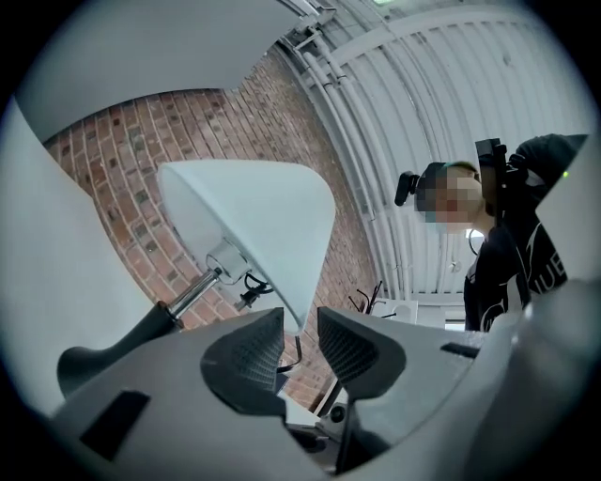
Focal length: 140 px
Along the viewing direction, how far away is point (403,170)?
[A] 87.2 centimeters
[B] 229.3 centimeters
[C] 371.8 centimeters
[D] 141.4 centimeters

[D] 141.4 centimeters

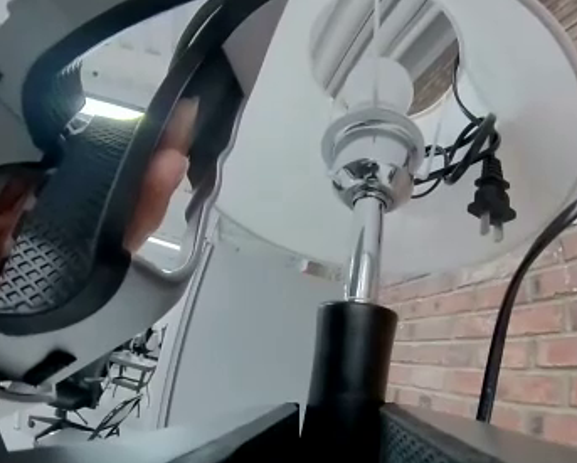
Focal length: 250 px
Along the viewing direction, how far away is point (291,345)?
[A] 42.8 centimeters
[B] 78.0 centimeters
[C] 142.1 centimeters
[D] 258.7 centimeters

[B] 78.0 centimeters

